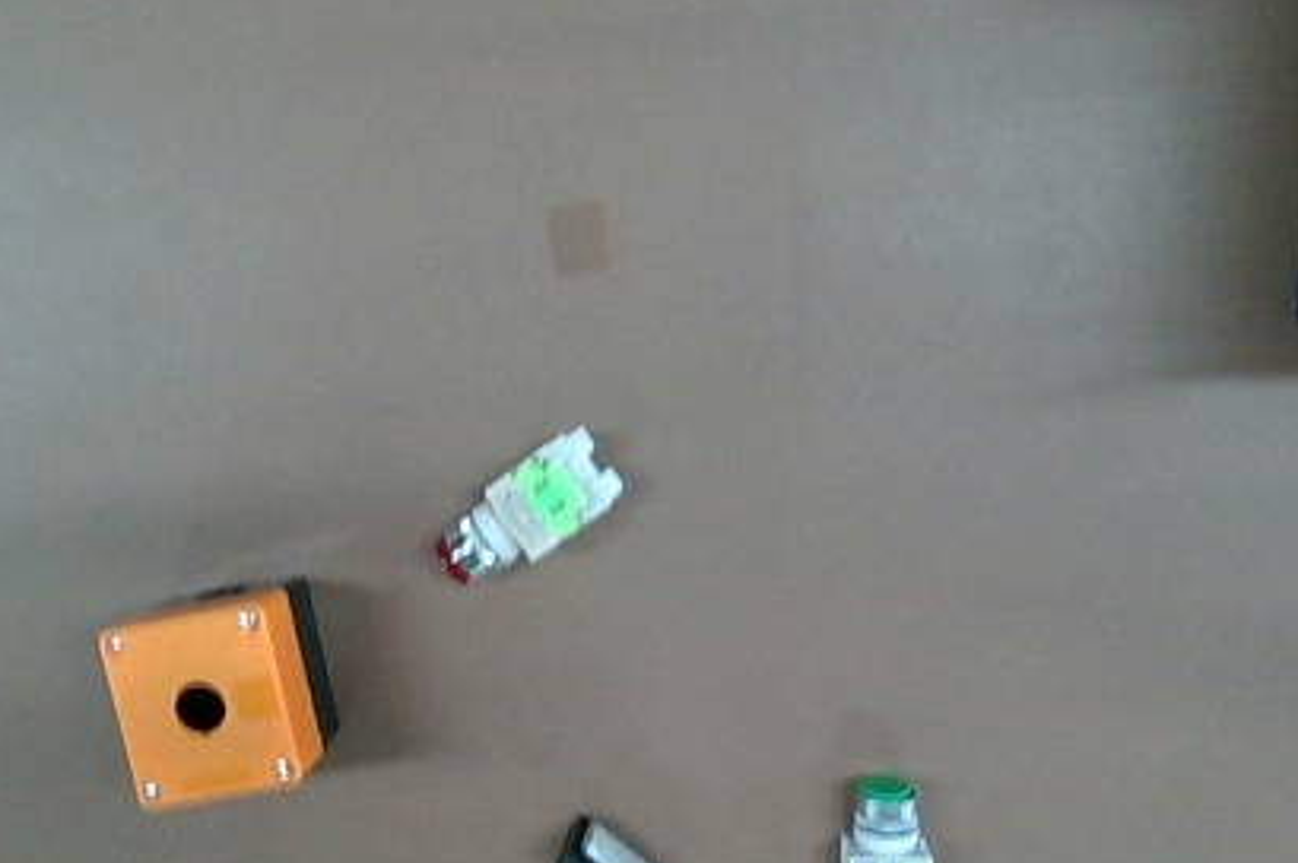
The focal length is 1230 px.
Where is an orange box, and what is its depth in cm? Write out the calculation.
Location: (217, 677)
Endpoints: (119, 718), (326, 672)
Apparent span = sqrt((326 - 119)**2 + (718 - 672)**2) = 212 px
True span ~ 8.7 cm
Depth = focal length * true span / apparent span = 1230 * 8.7 / 212 = 50.5 cm
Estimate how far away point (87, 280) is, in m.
0.55
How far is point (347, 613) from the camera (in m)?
0.56
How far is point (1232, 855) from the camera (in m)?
0.56
